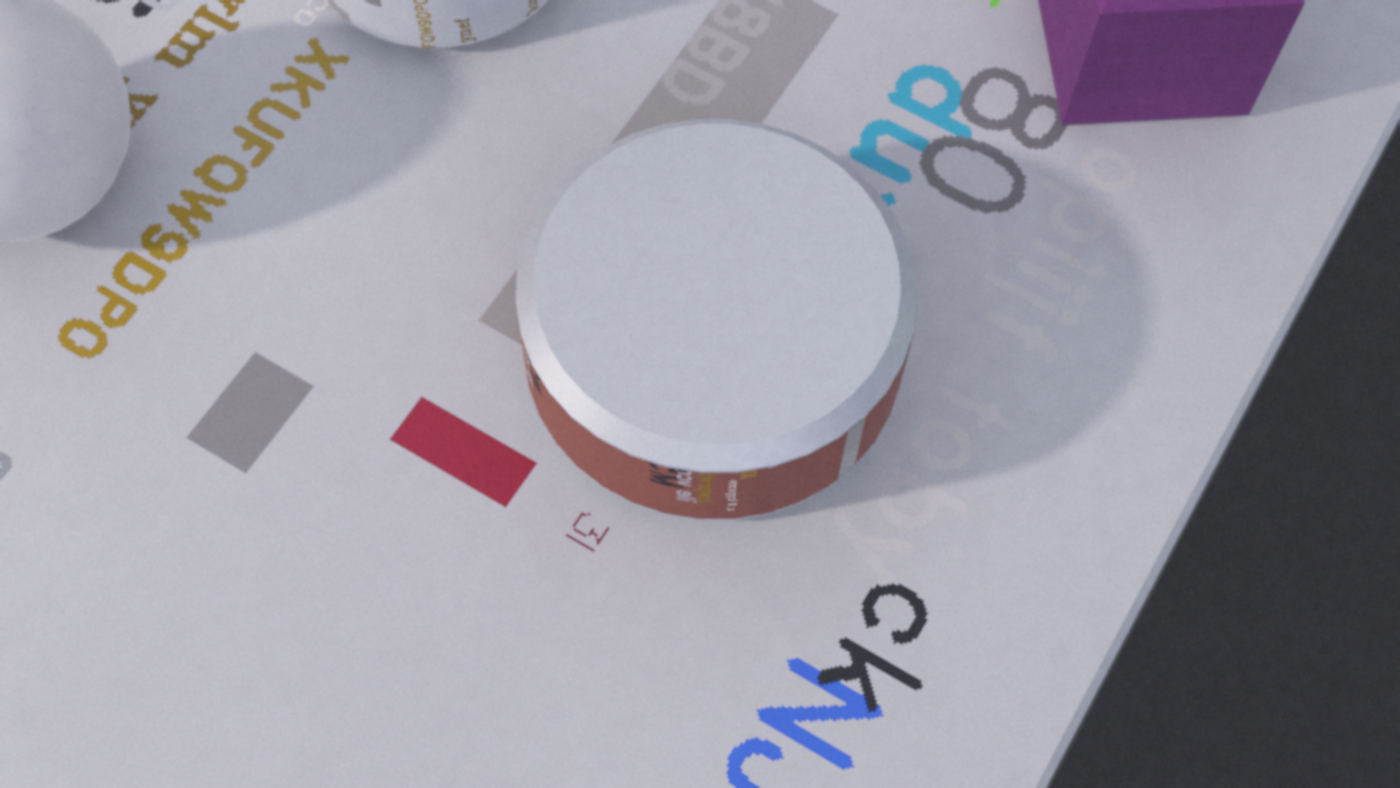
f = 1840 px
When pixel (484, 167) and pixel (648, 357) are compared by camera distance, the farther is pixel (484, 167).
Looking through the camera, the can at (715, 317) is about 38.2 centimeters away.
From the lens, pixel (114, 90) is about 40.4 centimeters away.
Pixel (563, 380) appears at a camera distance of 37.6 centimeters.
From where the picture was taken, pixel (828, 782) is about 37.6 centimeters away.
